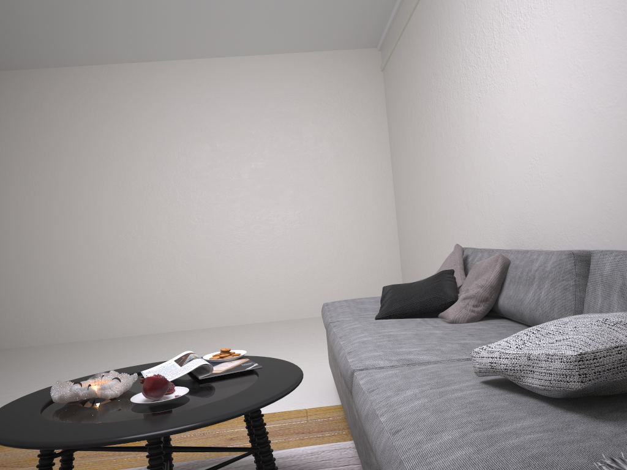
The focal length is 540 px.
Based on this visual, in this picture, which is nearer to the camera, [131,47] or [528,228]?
[528,228]

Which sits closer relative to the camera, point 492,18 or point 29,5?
point 492,18

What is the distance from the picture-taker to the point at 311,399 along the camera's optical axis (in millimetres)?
3052

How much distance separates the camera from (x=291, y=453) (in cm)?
222

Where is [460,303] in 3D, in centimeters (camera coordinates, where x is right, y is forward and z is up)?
(57, 244, -30)

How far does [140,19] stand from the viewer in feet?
17.4

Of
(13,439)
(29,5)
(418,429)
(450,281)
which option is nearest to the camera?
(418,429)

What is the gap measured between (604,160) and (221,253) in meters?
4.92

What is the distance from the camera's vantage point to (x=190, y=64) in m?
6.48

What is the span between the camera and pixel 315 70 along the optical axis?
660cm

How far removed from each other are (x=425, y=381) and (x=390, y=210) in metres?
5.21

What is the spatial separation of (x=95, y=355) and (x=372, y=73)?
174 inches

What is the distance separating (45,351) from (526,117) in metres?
5.33

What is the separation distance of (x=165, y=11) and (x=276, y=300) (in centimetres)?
333

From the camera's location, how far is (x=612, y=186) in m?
2.20

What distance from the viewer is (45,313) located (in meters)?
6.29

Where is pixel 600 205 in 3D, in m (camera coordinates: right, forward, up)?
(1.12, 2.30, 0.13)

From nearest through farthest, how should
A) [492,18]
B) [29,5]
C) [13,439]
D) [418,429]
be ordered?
[418,429] < [13,439] < [492,18] < [29,5]

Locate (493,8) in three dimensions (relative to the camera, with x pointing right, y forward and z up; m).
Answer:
(0.94, 3.21, 1.34)

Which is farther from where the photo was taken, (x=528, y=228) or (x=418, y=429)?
(x=528, y=228)

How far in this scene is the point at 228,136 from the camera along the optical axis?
650 centimetres

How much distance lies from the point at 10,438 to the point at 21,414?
24 centimetres

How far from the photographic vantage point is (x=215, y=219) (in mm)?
6466
